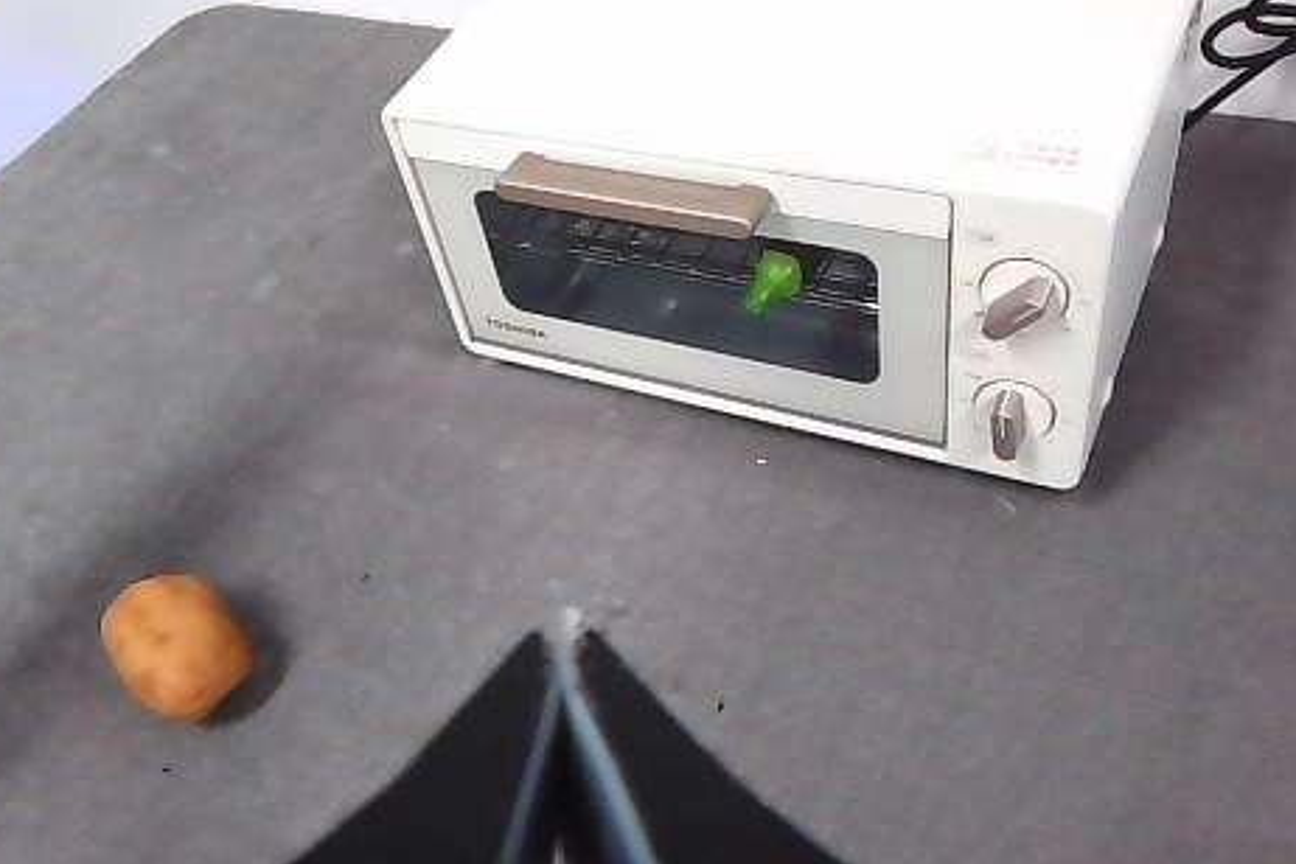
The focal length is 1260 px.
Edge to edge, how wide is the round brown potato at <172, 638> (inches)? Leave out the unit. 3.0
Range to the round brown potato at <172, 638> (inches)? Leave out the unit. 24.7
